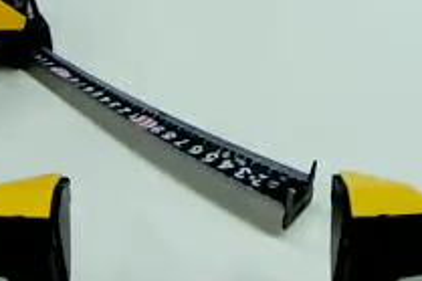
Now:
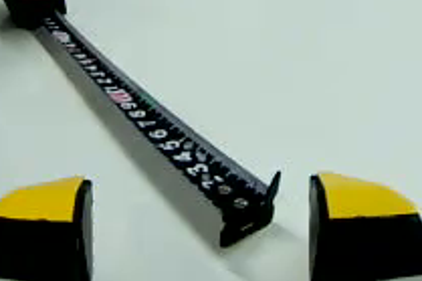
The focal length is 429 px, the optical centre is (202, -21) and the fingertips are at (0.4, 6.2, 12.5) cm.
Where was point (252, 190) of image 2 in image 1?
[295, 179]
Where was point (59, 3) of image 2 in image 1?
[42, 38]
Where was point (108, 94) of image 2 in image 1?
[133, 121]
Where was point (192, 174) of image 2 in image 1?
[240, 177]
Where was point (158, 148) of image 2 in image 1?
[199, 161]
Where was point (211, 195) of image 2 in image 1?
[264, 191]
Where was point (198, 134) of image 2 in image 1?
[234, 143]
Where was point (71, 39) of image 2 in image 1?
[71, 74]
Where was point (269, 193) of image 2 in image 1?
[313, 180]
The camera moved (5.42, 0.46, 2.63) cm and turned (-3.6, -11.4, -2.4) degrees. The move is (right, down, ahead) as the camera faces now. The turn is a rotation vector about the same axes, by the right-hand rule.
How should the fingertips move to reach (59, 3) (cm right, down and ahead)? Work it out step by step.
Match in image 1: (42, 38)
Lens distortion: large, but it mostly cancels out here
With the camera's turn undone = (42, 38) rotated by (3.6, 11.4, 2.4) degrees = (133, 4)
Parallax in x = 133 - 59 = 74 px
Pixels from centre = 133 - 202 = -69 px
Depth = (focal length * move right - pixels from centre * move ahead) / parallax = (429 * 5.42 - (-69) * 2.63) / 74 = (2325.18 - (-181.47)) / 74 = 2506.65 / 74 = 33.9 cm
Right of the camera ≈ -11.8 cm
Down from the camera ≈ 1.9 cm
From the fingertips = (right, down, depth) - fingertips = (-11.8, 1.9, 33.9) - (0.4, 6.2, 12.5) = (-12.2, -4.3, 21.4) cm
Between the fingers? no
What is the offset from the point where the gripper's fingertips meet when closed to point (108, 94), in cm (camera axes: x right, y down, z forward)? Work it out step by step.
Match in image 1: (133, 121)
Lens distortion: small
With the camera's turn undone = (133, 121) rotated by (3.6, 11.4, 2.4) degrees = (214, 89)
Parallax in x = 214 - 108 = 106 px
Pixels from centre = 214 - 202 = 12 px
Depth = (focal length * move right - pixels from centre * move ahead) / parallax = (429 * 5.42 - 12 * 2.63) / 106 = (2325.18 - 31.56) / 106 = 2293.62 / 106 = 21.6 cm
Right of the camera ≈ -5.0 cm
Down from the camera ≈ 6.0 cm
From the fingertips = (right, down, depth) - fingertips = (-5.0, 6.0, 21.6) - (0.4, 6.2, 12.5) = (-5.4, -0.2, 9.1) cm
Between the fingers? no
